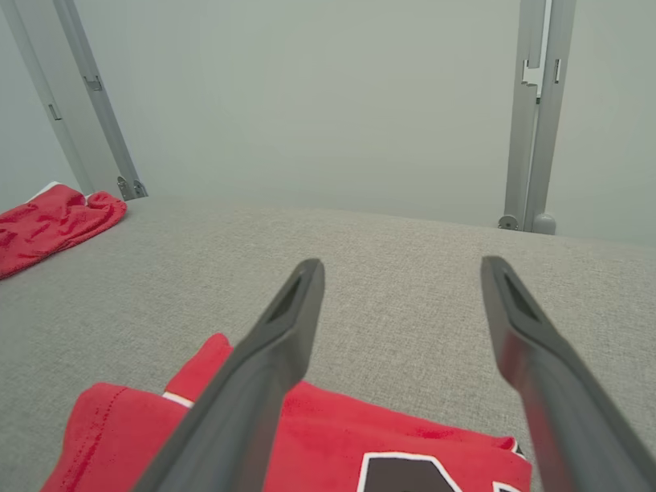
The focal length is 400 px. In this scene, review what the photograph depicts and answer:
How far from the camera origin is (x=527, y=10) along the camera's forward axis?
0.459 meters

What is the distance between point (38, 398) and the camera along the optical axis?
0.952 ft

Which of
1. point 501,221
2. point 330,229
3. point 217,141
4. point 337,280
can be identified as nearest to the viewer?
point 337,280

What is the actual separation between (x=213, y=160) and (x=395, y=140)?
43.1cm

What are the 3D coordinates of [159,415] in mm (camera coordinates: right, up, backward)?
(-79, -80, -201)

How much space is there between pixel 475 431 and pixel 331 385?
90mm

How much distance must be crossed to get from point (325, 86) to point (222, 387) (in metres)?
0.656

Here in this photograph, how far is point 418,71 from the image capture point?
22.42 inches

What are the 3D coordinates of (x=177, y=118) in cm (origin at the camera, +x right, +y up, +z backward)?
(-31.6, 27.1, -88.2)

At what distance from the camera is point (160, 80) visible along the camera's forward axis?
852mm

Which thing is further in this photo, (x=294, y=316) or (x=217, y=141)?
(x=217, y=141)

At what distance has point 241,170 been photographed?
2.818 ft

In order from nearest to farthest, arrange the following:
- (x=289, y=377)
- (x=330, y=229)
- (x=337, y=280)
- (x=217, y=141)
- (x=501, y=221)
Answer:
(x=289, y=377) < (x=337, y=280) < (x=330, y=229) < (x=501, y=221) < (x=217, y=141)

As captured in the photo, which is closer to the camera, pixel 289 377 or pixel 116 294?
pixel 289 377

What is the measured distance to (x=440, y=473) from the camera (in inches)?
6.44

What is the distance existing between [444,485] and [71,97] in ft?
3.573

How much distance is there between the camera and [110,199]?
0.572 m

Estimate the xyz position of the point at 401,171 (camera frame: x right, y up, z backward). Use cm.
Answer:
(12.6, 12.9, -66.9)

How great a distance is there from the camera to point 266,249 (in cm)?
41.5

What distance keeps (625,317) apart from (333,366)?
21.0 cm

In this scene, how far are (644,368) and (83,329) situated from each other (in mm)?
410

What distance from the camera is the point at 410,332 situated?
0.277 m

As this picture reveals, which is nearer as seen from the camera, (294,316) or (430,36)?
(294,316)
